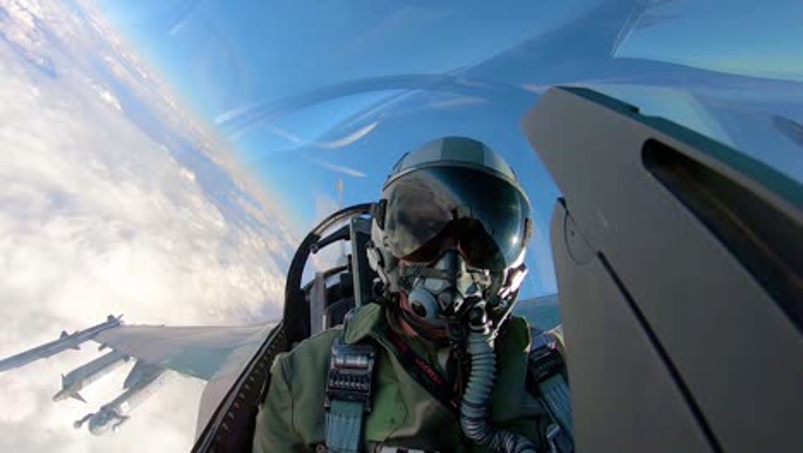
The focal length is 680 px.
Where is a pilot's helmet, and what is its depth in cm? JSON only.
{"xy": [452, 217], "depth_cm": 107.9}
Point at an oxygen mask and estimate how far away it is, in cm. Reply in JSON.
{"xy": [443, 289], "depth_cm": 106.4}
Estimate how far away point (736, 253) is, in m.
0.474
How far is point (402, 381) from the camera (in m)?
1.062
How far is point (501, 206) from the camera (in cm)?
111.8
